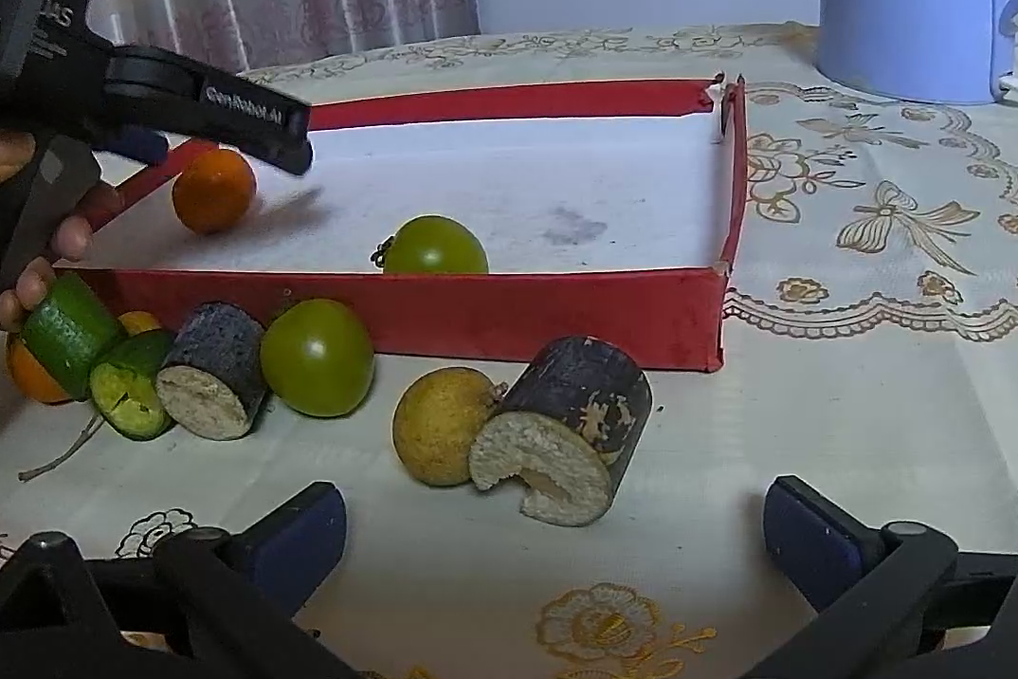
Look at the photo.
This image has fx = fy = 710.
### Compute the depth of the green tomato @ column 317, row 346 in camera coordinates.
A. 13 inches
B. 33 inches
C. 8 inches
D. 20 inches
C

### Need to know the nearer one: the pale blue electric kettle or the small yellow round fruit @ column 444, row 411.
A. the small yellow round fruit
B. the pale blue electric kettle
A

